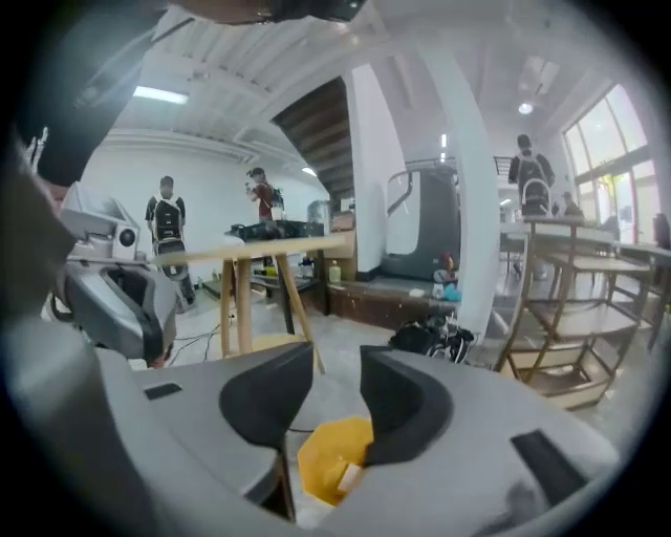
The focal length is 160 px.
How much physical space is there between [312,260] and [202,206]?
250.3 cm

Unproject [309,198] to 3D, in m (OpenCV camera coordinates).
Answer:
(-0.761, -2.046, 4.669)

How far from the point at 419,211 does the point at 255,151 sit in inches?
128.04

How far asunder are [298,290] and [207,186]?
2955 millimetres

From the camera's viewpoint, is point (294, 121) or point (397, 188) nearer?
point (397, 188)

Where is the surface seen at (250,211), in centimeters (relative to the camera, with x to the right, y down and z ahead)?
(-187.2, -118.5, 317.8)

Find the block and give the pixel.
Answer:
(345, 477)

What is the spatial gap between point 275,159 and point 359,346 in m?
4.24

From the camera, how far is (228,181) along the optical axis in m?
2.67

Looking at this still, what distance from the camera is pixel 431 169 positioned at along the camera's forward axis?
45.45 inches

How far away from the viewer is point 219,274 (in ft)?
8.88

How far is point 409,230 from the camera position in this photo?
4.488ft

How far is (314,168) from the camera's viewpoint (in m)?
2.81

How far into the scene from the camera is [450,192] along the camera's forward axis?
111.1cm

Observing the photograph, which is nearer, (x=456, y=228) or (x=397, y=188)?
(x=456, y=228)

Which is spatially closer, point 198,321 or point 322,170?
point 198,321

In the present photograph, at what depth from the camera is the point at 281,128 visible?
2.08 meters

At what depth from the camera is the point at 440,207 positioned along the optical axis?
1176 millimetres
